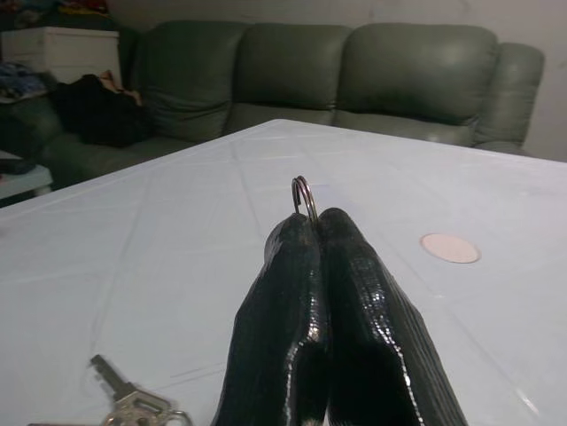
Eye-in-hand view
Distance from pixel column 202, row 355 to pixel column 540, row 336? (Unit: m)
Somewhere around 0.209 metres.
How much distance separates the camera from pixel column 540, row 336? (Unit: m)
Looks like 0.227 metres.
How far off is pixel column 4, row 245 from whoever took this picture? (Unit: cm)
Close to 28.7 centimetres.
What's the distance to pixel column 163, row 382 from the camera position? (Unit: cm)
I'd say 18.1 centimetres.
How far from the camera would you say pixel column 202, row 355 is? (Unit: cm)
About 19.8 centimetres from the camera.
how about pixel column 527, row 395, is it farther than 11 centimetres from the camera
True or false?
true
